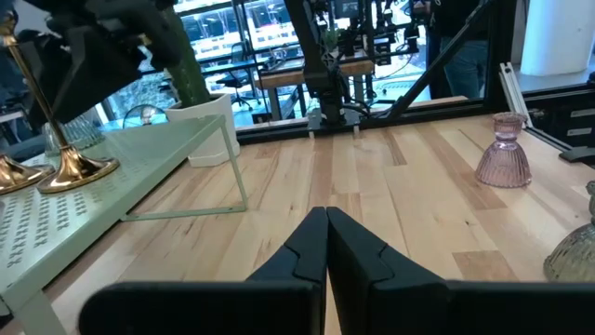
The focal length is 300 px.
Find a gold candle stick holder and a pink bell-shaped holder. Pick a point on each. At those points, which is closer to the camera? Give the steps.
Gold candle stick holder: pixel (81, 170), depth ≈ 27.1 cm
Pink bell-shaped holder: pixel (503, 171), depth ≈ 41.6 cm
Compare the depths: 27.1 < 41.6
Answer: gold candle stick holder
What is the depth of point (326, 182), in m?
0.52
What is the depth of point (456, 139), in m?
0.60
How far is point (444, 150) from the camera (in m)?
0.56
